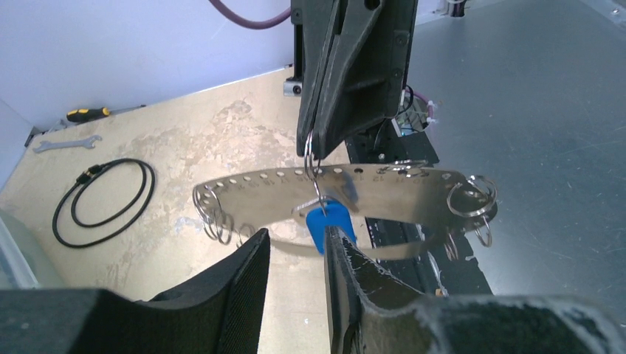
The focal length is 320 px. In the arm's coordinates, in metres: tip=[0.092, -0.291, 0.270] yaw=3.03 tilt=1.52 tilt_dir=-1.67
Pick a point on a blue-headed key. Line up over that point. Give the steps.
Blue-headed key: pixel (336, 221)
Where the gripper would land: (364, 345)
Offset right in the picture ≈ 0.017 m (measured in the arm's xy plane; from this camera angle, the point appears left of the landing spot)
Offset up in the picture ≈ 0.003 m
Picture right, in the arm's axes = (cos(yaw), sin(yaw)) = (cos(3.03), sin(3.03)) = (-0.994, 0.111)
Picture up, in the arm's axes = (-sin(yaw), cos(yaw)) = (-0.111, -0.994)
Move = offset right × picture right + offset up × picture up = 0.017 × (-0.994, 0.111) + 0.003 × (-0.111, -0.994) = (-0.017, -0.001) m
Goal = tip + move = (0.092, -0.291) + (-0.017, -0.001) = (0.075, -0.292) m
Distance to move = √((-0.017)² + (-0.001)²) = 0.017 m
Lined up before moving (within 0.02 m)? 0.017 < 0.02, so yes
